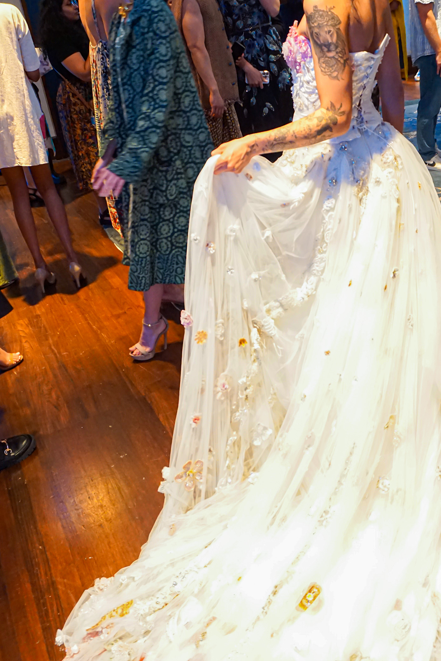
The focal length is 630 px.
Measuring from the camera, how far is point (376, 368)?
157cm

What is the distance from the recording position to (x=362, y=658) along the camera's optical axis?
1.35 meters

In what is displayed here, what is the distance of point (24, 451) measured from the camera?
238cm

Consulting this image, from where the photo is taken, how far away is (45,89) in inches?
234

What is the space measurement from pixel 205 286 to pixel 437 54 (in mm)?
3111

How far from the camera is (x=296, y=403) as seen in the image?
1.64 m

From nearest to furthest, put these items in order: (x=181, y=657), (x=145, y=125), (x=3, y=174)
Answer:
(x=181, y=657) < (x=145, y=125) < (x=3, y=174)

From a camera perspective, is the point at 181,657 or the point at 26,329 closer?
the point at 181,657

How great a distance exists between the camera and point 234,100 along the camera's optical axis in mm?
3313

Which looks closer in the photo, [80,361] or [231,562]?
[231,562]

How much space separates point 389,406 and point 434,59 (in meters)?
3.40

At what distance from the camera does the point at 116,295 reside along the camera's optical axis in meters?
3.50

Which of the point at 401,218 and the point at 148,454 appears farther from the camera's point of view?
the point at 148,454

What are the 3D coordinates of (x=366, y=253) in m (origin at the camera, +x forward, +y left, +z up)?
(1.60, -0.38, 0.20)

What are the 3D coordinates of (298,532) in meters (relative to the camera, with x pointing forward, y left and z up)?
(1.55, -0.19, -0.50)

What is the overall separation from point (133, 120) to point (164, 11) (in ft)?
1.22

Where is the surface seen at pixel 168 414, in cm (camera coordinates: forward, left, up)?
(246, 20, -32)

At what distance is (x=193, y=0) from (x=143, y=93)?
1.12m

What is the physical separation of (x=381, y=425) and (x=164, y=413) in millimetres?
1098

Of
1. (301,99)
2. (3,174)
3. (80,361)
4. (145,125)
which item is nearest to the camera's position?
(301,99)

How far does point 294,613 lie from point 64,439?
129 centimetres

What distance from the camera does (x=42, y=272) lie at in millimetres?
3670

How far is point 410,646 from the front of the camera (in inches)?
54.0
